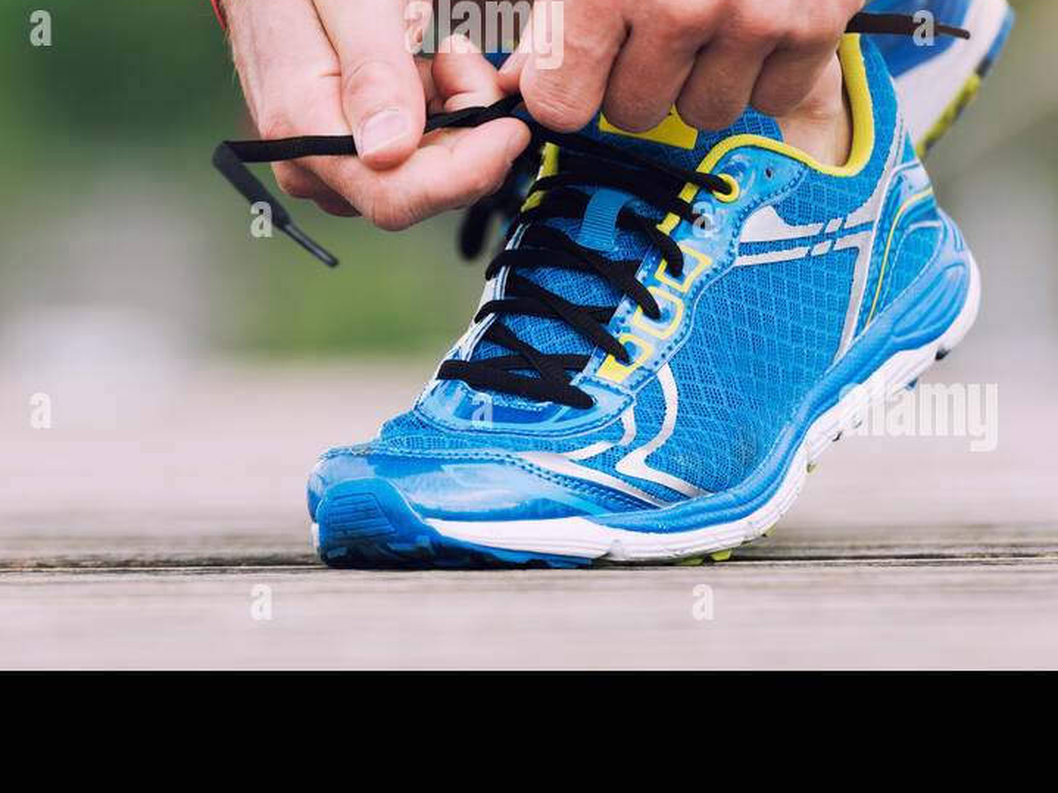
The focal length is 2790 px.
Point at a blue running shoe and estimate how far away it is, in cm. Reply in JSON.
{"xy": [662, 347], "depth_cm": 99.6}
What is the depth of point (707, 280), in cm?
101.3
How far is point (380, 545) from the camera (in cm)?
93.8
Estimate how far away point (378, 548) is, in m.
0.940
